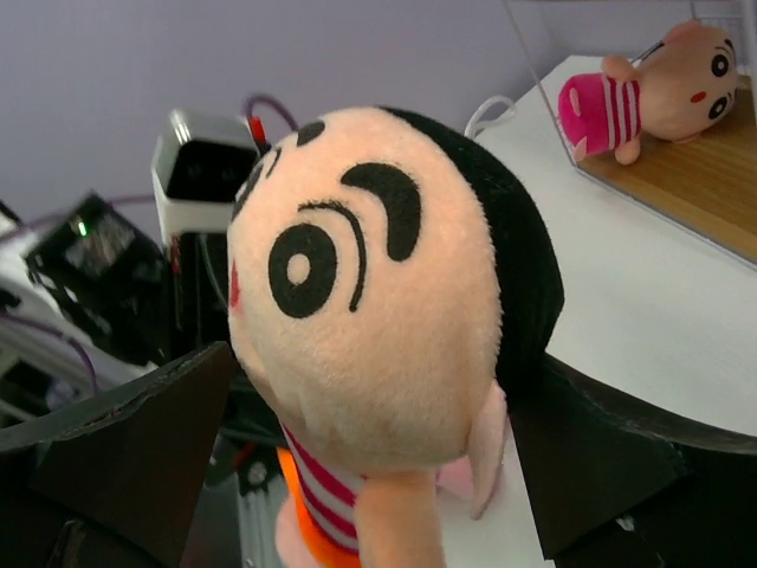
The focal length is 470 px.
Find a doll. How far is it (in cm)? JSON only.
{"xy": [395, 284], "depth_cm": 9.5}
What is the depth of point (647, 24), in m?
0.64
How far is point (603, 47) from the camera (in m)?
0.74
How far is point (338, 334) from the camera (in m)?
0.10
